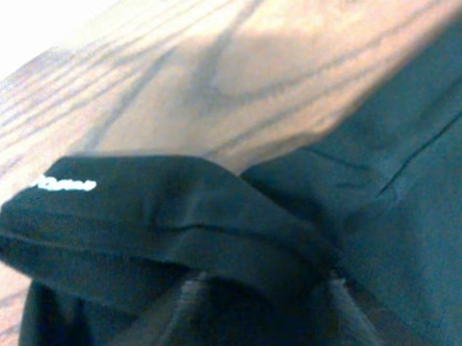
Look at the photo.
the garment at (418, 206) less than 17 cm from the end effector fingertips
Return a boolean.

True

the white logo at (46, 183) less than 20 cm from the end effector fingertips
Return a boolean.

True

